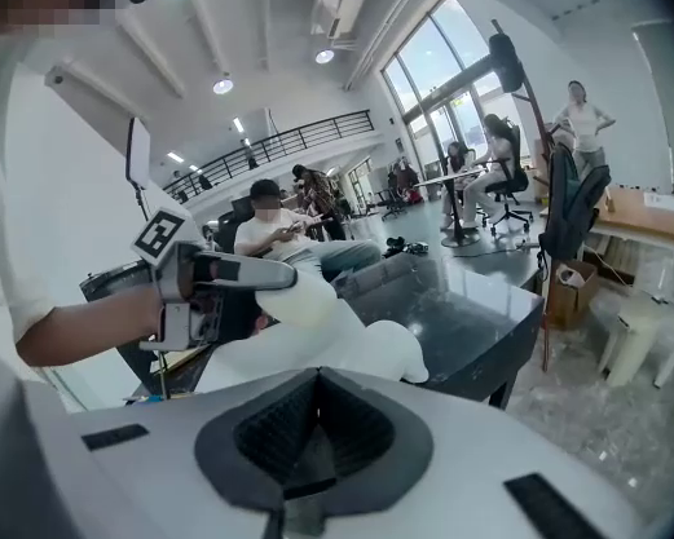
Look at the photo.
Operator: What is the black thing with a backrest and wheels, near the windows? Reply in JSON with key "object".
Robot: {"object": "office chair"}
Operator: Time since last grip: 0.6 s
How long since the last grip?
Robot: 0.6 s
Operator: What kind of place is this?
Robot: a large, open indoor workspace
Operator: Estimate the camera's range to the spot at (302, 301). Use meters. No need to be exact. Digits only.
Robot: 0.2
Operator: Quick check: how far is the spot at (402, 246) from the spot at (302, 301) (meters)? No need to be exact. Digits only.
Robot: 2.1
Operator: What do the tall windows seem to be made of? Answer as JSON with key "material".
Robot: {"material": "glass"}
